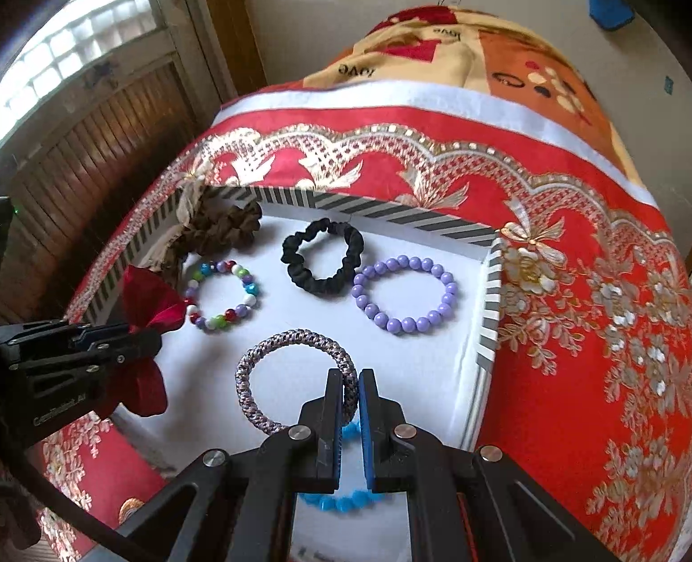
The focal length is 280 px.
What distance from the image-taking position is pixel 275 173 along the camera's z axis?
28.9 centimetres

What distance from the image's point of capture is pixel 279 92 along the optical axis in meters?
0.334

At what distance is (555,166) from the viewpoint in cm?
21.6

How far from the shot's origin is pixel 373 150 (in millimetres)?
263

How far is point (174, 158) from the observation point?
500 millimetres

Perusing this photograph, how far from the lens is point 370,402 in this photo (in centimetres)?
8.7

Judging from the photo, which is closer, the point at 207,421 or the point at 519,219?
the point at 207,421

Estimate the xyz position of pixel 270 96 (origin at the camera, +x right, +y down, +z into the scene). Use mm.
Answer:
(-111, -281, 337)

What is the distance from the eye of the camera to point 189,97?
0.461m

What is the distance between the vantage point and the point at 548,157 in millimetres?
220

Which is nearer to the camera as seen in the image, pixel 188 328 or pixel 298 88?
pixel 188 328

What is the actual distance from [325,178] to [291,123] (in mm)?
116

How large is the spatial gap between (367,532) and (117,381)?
18.1cm

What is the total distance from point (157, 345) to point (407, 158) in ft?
0.886

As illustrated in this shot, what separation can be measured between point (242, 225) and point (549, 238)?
0.280 m

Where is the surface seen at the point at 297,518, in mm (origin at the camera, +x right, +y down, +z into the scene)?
(-28, 132, 111)

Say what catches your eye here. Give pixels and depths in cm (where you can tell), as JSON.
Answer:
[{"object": "grey braided ring", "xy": [293, 380]}, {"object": "black scrunchie", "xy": [322, 255], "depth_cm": 21.7}, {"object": "multicoloured bead bracelet", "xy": [221, 295]}, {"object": "red cloth", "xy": [588, 304]}, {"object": "lilac bead bracelet", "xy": [405, 295]}]

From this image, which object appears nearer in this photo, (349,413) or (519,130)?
(349,413)
